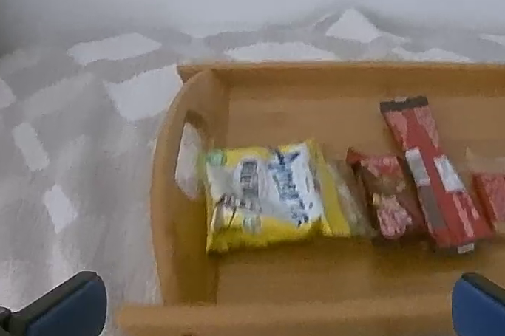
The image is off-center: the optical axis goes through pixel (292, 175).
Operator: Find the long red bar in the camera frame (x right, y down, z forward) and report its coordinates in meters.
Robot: 0.088, 0.017, 0.322
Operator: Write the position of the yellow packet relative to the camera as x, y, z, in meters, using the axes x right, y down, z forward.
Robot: -0.008, 0.026, 0.293
